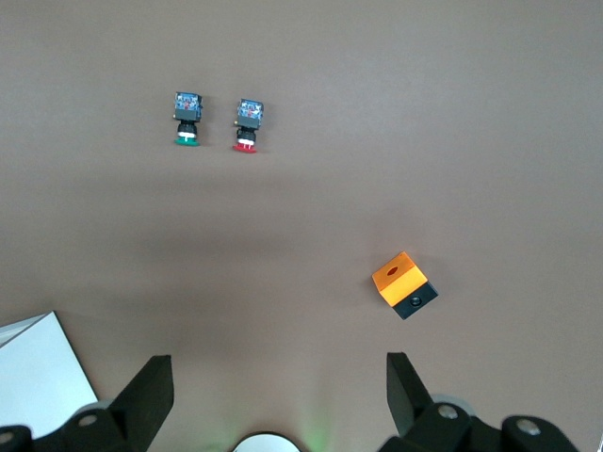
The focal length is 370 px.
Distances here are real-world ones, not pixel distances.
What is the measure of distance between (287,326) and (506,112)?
52.1cm

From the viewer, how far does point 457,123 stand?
0.585m

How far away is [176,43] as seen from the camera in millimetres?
560

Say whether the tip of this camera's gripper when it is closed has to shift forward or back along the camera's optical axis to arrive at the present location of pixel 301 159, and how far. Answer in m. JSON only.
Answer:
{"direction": "forward", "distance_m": 0.439}

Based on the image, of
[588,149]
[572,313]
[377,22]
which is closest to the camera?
[377,22]

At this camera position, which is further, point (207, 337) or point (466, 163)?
point (207, 337)

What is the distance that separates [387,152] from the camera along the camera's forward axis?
0.598m

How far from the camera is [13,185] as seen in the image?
2.025ft

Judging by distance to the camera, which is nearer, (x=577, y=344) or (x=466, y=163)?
(x=466, y=163)

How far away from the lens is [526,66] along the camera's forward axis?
1.846ft

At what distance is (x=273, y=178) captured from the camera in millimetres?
611

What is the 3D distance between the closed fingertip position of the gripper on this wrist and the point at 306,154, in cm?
47.2

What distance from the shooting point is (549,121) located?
22.91 inches

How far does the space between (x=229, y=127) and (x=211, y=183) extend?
0.318 feet

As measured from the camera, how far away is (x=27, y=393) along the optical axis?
0.563m

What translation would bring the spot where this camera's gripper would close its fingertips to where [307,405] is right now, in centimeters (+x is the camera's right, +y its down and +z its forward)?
(1.8, 29.5, 55.8)

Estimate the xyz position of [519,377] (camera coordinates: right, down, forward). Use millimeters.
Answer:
(419, 291, 701)

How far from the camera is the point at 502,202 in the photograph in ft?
2.022

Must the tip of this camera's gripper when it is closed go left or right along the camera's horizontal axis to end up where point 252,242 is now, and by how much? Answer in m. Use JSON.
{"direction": "left", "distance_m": 0.080}

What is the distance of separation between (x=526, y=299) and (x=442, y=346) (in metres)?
0.173

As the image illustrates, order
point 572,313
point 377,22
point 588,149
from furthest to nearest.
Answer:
point 572,313
point 588,149
point 377,22

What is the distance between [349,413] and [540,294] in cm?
42.8

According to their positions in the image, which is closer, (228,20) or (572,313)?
(228,20)

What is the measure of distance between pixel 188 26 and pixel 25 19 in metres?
0.249

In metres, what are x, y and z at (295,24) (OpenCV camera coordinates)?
(-0.013, -0.311, 0.552)

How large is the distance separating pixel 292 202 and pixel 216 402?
1.420 ft

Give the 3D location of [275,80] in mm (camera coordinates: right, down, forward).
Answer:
(-44, -232, 573)
